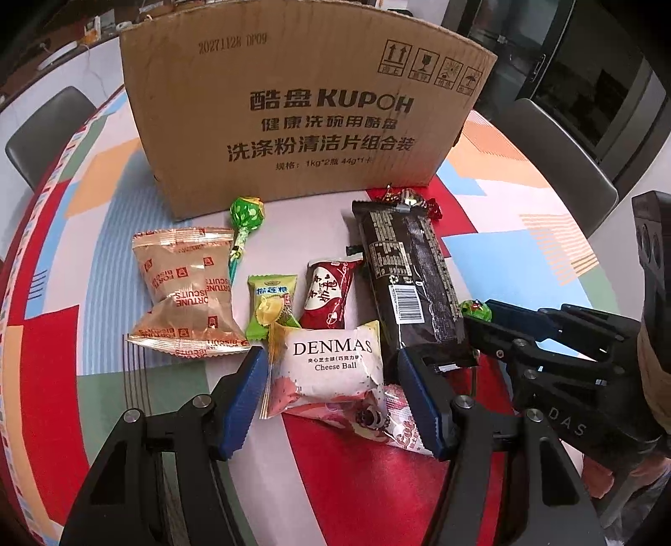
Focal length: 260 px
(1) Which one is more in the foreground, the fortune biscuit bag at <186, 294> or the green lollipop at <476, 310>?
Solution: the fortune biscuit bag
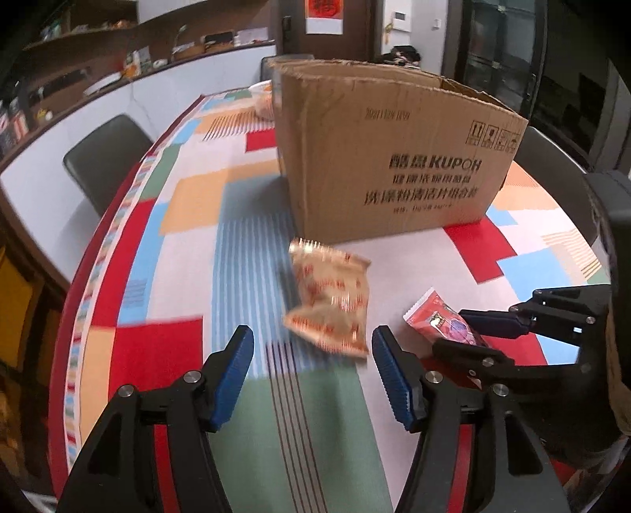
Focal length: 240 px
(2) Which one is more in the foreground, point <344, 194> or the gold snack bag at <329, 300>?
Solution: the gold snack bag at <329, 300>
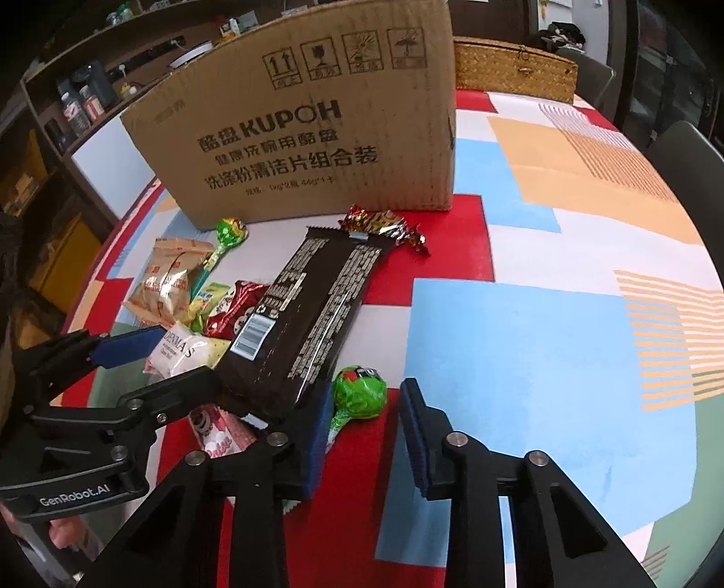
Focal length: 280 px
(3) Which one is more in the foreground, the green lollipop at <359, 391> or point <427, 428>?
Solution: point <427, 428>
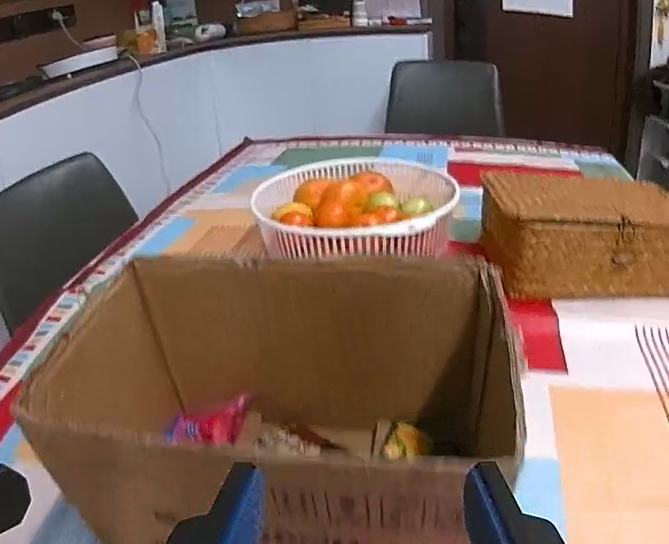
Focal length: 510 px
(4) Which one is more in the foreground, point <459, 354> or the wicker chest at <589, 244>?
Solution: point <459, 354>
